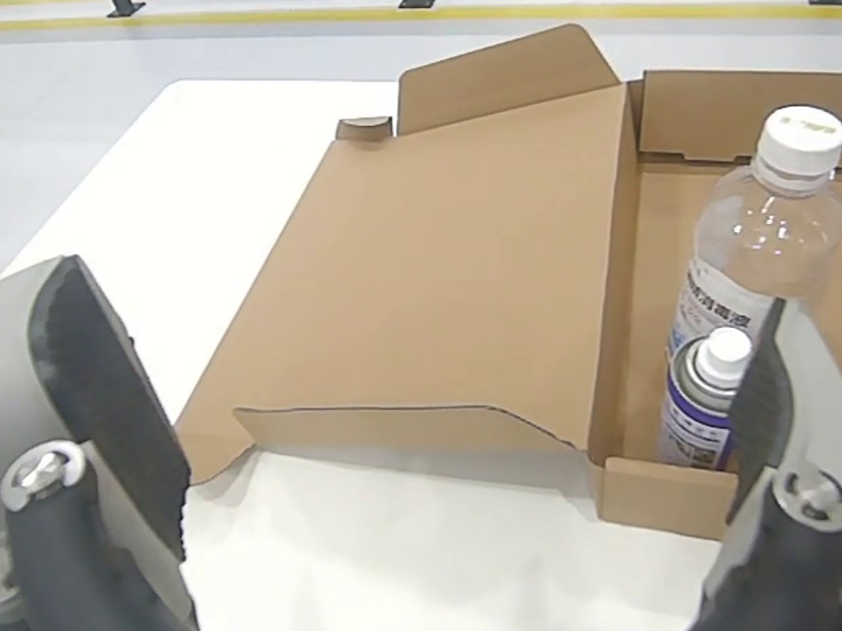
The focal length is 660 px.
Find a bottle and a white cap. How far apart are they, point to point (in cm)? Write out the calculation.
Bottle: pixel (770, 228), depth ≈ 27.3 cm
White cap: pixel (801, 138), depth ≈ 25.1 cm
Difference across the image ≈ 3.4 cm
Depth difference = 27.3 − 25.1 = 2.2 cm
Distance = √(difference across the image² + depth difference²) = √(3.4² + 2.2²) = 4.0 cm
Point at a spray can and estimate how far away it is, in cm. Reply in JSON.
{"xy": [703, 373], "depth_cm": 27.8}
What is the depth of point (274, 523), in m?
0.374
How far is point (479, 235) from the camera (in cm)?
44.0
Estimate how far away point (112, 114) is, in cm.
226.6
